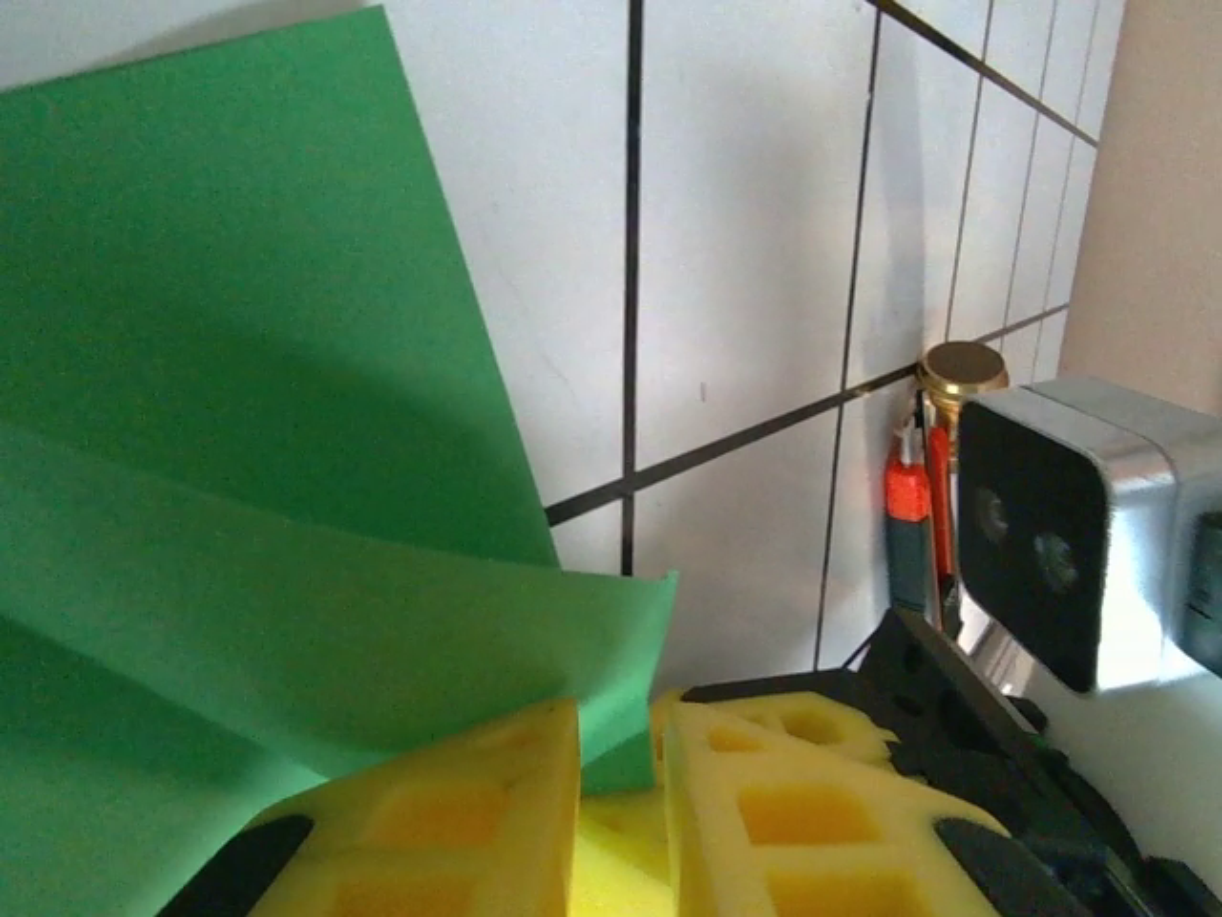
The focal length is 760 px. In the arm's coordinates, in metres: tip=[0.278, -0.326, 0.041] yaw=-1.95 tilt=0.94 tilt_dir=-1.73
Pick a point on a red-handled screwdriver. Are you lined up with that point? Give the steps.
Red-handled screwdriver: at (915, 507)
Spot straight below the gripper: (592, 725)
Gap right in the picture ≈ 0.191 m
Gap up in the picture ≈ -0.028 m, ignoring height (the point only appears above the landing spot because of the viewpoint)
Picture right, in the arm's axes = (cos(yaw), sin(yaw)) = (cos(-1.95), sin(-1.95)) = (-0.370, -0.929)
Picture up, in the arm's axes = (-sin(yaw), cos(yaw)) = (0.929, -0.370)
Move = gap right × picture right + gap up × picture up = 0.191 × (-0.370, -0.929) + (-0.028) × (0.929, -0.370) = (-0.097, -0.167) m
Goal = tip + move = (0.278, -0.326) + (-0.097, -0.167) = (0.181, -0.493) m
Distance to move = √((-0.097)² + (-0.167)²) = 0.193 m
Lined up (within 0.02 m)? 0.193 ≥ 0.02, so no
